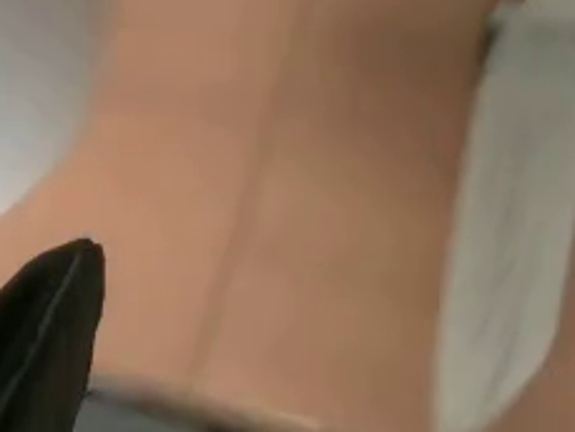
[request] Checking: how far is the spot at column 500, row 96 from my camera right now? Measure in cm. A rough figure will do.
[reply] 28 centimetres.
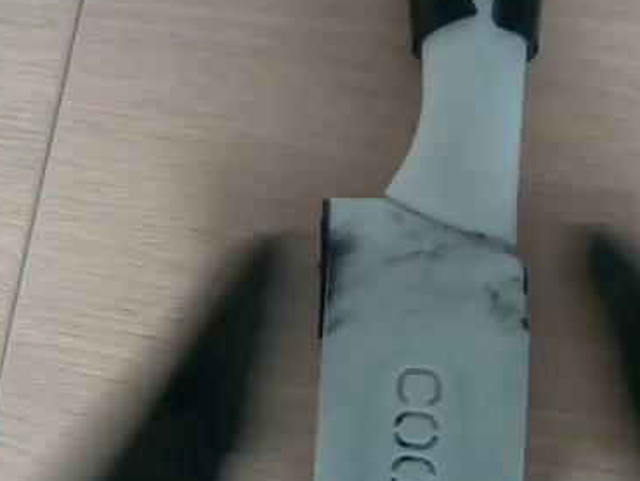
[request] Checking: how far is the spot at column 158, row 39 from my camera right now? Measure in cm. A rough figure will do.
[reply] 14 centimetres.
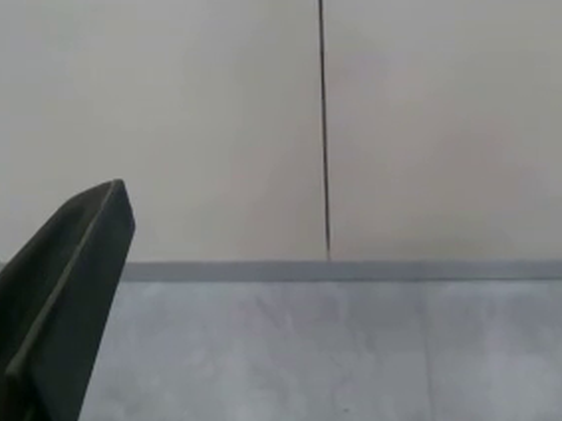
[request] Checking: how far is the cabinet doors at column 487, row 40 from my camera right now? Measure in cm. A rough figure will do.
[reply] 53 centimetres.
